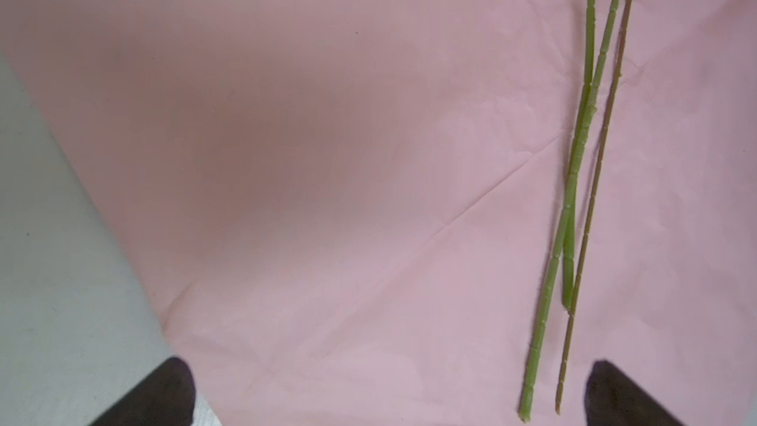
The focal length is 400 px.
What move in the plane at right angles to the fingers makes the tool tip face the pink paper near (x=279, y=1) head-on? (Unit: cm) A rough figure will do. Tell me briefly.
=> Roughly 5 centimeters to the left and 7 centimeters up.
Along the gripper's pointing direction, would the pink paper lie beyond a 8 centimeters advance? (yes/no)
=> Yes
